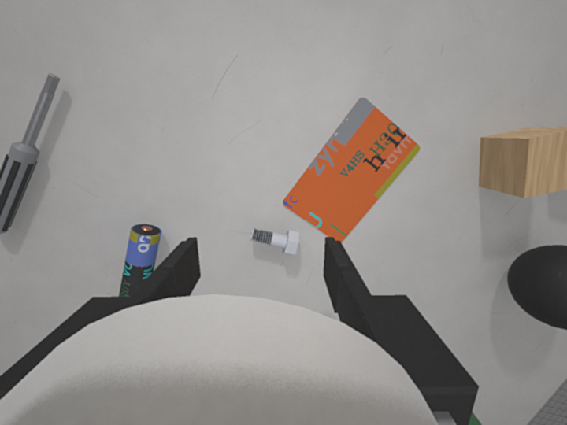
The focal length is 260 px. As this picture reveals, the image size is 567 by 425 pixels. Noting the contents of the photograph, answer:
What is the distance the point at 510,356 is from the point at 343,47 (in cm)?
29.6

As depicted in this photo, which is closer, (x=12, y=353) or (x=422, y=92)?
(x=422, y=92)

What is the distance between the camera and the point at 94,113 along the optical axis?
0.512 ft

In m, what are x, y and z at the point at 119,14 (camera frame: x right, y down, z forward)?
(-0.090, -0.109, 0.142)

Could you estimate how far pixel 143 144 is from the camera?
0.163 metres

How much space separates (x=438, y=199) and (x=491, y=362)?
0.565 feet

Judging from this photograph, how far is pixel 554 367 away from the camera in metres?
0.241

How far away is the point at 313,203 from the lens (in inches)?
7.07

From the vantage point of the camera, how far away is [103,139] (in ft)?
0.527

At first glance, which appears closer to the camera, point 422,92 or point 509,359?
point 422,92

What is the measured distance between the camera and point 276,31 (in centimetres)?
14.9

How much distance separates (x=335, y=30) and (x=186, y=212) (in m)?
0.147

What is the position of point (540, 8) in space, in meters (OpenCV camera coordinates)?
(0.152, -0.121, 0.153)

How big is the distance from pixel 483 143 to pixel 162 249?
0.231m

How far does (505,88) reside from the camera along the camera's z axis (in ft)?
0.541

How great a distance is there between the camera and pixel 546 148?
0.143 metres

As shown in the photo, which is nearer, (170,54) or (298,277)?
(170,54)
